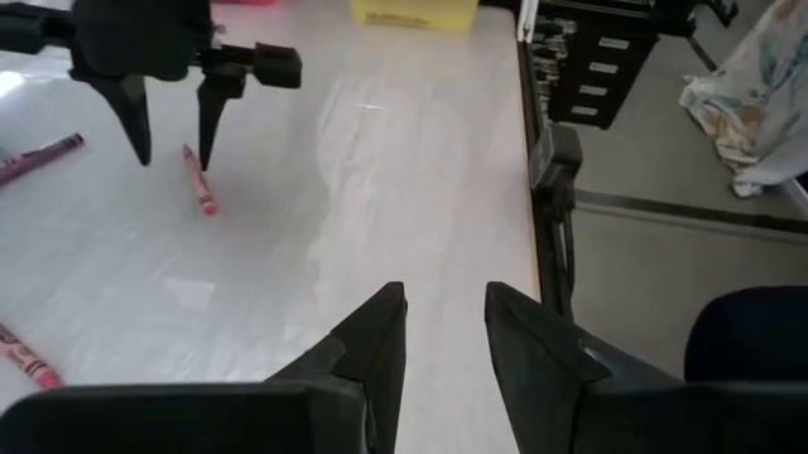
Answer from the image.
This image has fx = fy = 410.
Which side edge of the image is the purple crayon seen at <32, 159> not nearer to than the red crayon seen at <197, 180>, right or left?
right
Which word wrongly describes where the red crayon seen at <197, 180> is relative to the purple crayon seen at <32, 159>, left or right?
left
